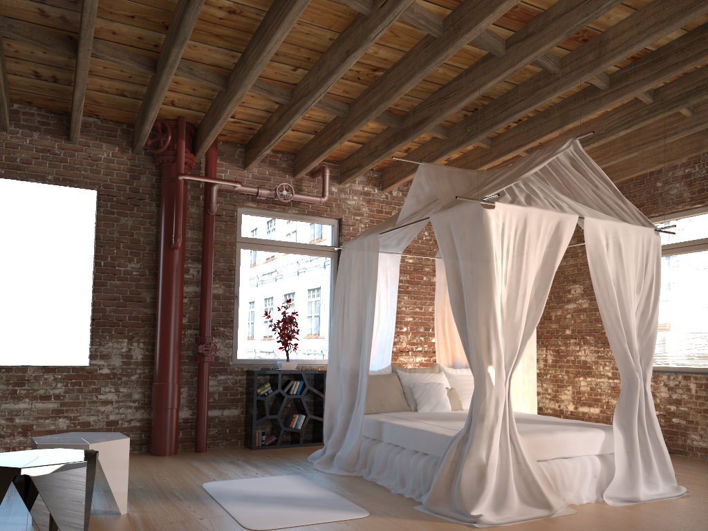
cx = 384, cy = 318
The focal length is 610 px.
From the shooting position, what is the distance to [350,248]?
5.79m

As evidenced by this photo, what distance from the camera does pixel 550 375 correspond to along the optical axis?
8.31 metres

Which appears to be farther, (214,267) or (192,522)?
(214,267)

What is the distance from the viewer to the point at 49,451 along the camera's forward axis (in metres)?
3.44

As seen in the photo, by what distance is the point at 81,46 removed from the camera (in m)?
4.32

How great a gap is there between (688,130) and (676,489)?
136 inches

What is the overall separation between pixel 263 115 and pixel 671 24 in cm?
371

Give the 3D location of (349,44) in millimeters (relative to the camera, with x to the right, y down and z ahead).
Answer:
(-267, -2026, 4516)

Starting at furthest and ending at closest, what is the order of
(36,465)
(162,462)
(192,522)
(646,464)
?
1. (162,462)
2. (646,464)
3. (192,522)
4. (36,465)

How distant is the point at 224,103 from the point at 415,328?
3711 millimetres

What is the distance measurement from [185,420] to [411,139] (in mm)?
3730

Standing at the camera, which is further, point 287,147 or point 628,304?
point 287,147

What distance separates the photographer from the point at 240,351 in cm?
687

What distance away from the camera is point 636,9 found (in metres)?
4.39

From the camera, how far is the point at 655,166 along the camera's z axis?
6.94 metres

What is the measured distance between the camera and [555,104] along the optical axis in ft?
19.4

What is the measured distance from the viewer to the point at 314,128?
21.1 feet

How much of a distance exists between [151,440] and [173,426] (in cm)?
25

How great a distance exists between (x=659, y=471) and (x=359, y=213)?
449cm

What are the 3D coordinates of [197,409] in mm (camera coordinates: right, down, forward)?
(-1933, 947, 6319)

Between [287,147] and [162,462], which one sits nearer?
[162,462]

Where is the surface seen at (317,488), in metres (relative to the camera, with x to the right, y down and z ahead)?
(-0.52, 1.32, 4.72)

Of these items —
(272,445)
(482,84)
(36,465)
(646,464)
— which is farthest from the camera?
(272,445)
